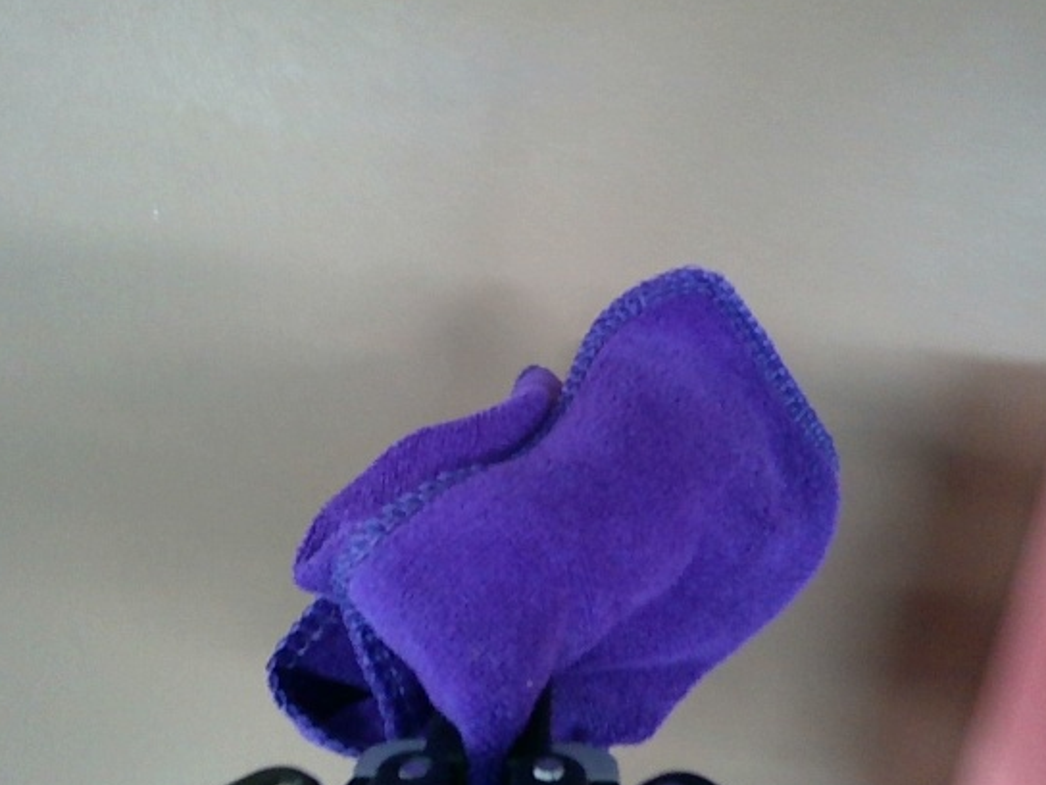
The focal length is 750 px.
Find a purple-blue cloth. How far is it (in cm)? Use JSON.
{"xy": [593, 535], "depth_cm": 15.3}
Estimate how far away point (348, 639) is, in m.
0.17
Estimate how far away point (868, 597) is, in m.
0.32
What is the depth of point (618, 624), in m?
0.16
